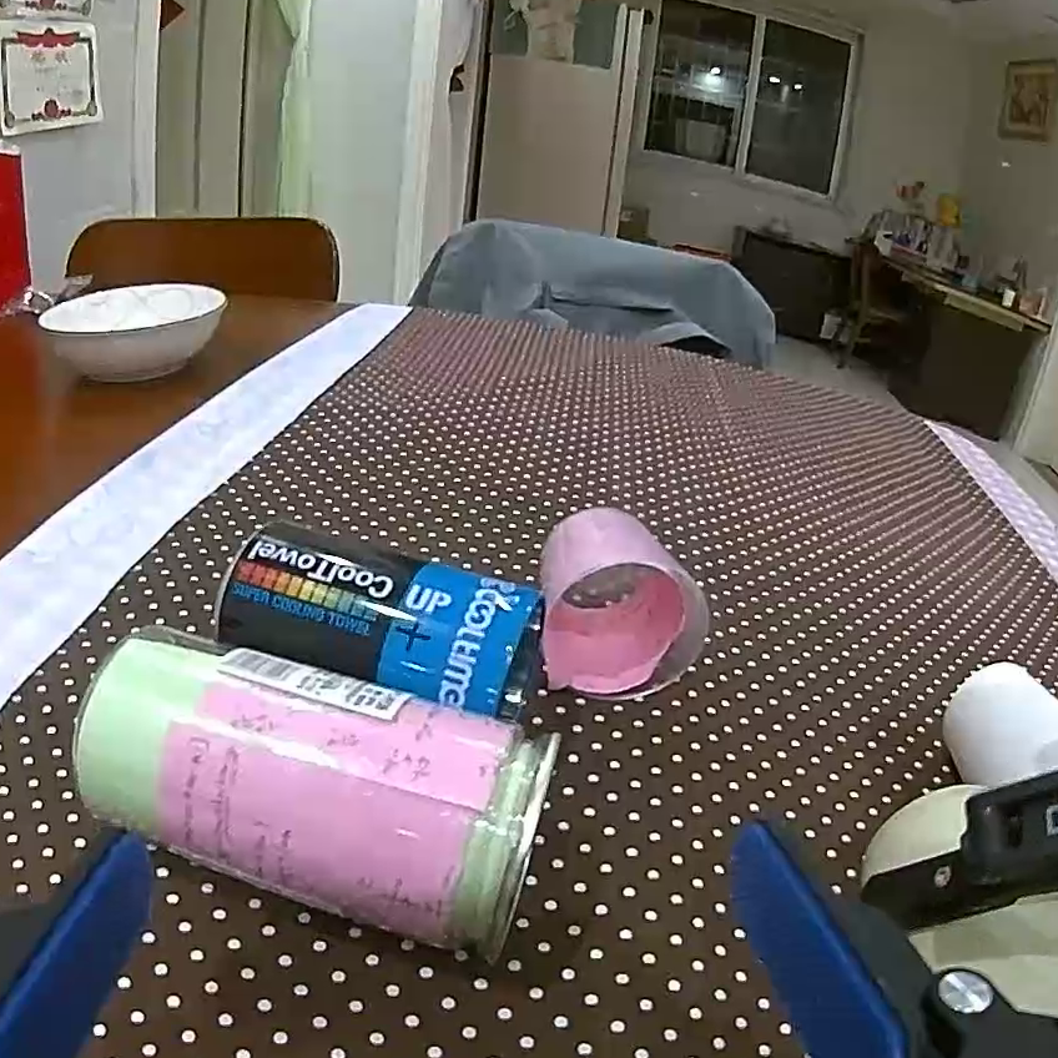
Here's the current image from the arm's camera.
<question>Moving the pink cup horizontally to reach the green-pink can near x=305, y=799: right or left?
A. left
B. right</question>
<answer>A</answer>
<question>Imagine someone sliding the brown dotted cloth near x=555, y=1034 over to the green-pink can near x=305, y=799. Right or left, in the image?
A. right
B. left</question>
<answer>B</answer>
<question>Horizontal position check: is the pink cup right or left of the blue-black CoolTowel can near x=379, y=623 in the image?
A. left
B. right</question>
<answer>B</answer>
<question>From this view, does the green-pink can near x=305, y=799 appear narrower than 4cm?
A. No
B. Yes</question>
<answer>A</answer>
<question>with the pink cup as reference, is the brown dotted cloth near x=555, y=1034 up or down in the image
A. up
B. down</question>
<answer>B</answer>
<question>How does the brown dotted cloth near x=555, y=1034 compare with the pink cup in distance from the camera? Choose closer or farther.
A. closer
B. farther</question>
<answer>A</answer>
<question>The pink cup is staying where it is; to get the green-pink can near x=305, y=799 there, must it go farther from the camera or closer to it?
A. farther
B. closer</question>
<answer>A</answer>
